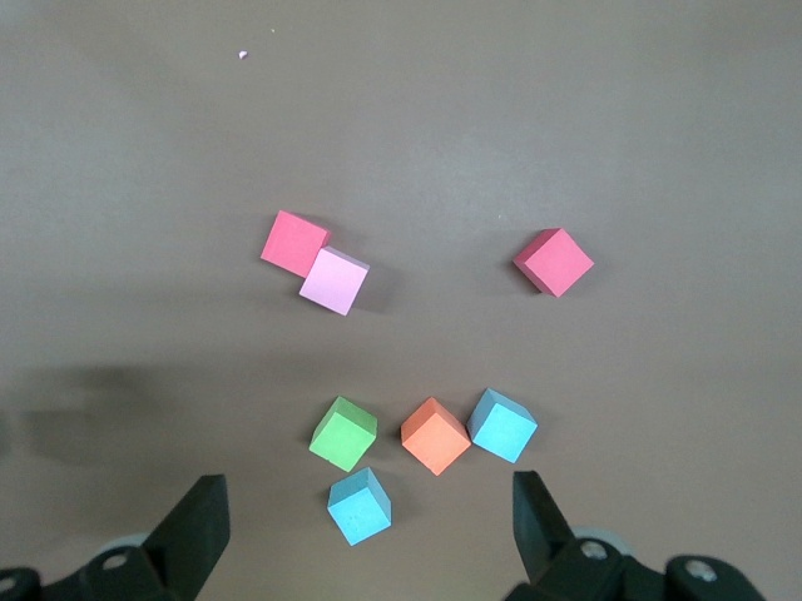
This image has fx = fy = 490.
<question>Reading the photo right to left like a line of Arabic text, do you come to the pink block located at (553, 262) before or after the photo's centre?</question>
<answer>before</answer>
<question>Seen from behind a backlit sign showing this photo, does the pink block located at (553, 262) appear to the right or left of the green block located at (343, 435)?</question>
<answer>left</answer>
<question>Which way would you flick the red block located at (296, 241), right or left from the camera's view, to shrink its gap to the orange block located at (432, 435)?</question>
<answer>right</answer>
